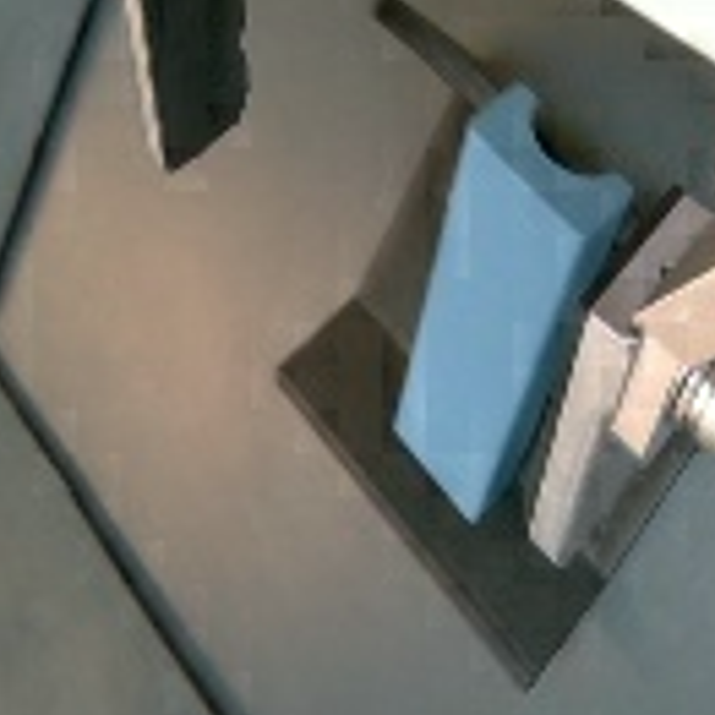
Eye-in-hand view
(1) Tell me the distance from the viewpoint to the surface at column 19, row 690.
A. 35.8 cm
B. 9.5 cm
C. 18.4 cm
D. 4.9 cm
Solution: A
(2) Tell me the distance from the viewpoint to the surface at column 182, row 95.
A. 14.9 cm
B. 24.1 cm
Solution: A
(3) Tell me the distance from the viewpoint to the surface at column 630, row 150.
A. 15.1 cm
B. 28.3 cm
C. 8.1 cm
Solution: B
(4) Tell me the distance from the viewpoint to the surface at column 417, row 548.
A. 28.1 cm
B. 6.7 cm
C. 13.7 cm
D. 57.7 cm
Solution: A
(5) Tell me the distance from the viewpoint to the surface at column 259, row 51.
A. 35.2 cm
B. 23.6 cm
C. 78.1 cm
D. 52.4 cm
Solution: A
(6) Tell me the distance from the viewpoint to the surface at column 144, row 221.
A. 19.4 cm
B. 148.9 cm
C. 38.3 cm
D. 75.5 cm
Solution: C
